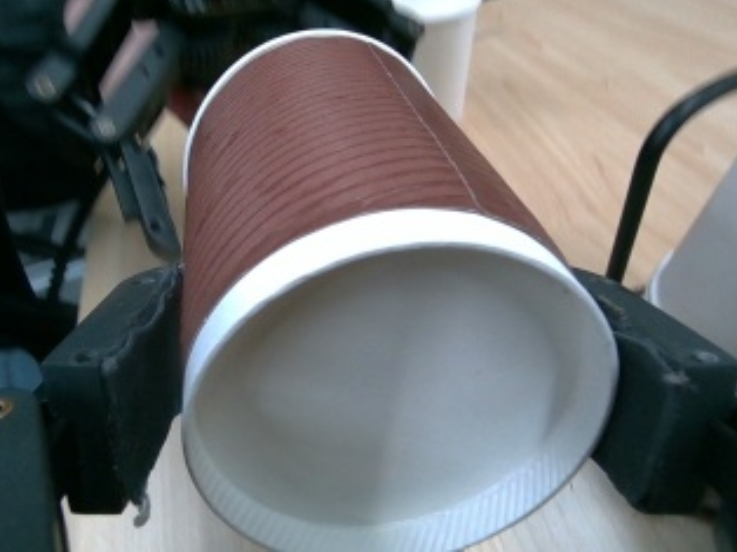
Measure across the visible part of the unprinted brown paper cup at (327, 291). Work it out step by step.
Actual size ≈ 5.4 cm
Edges: (186, 291), (583, 291)
Apparent size = 583 - 186 = 397 px
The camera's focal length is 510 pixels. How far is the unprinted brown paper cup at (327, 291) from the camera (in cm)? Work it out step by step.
Depth = focal length · actual size / apparent size = 510 · 5.4 / 397 = 6.9 cm
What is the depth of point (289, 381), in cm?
7.3
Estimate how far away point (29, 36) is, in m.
0.267
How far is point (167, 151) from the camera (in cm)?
43.7
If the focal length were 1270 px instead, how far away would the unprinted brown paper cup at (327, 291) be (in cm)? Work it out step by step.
Depth = focal length · actual size / apparent size = 1270 · 5.4 / 397 = 17.3 cm
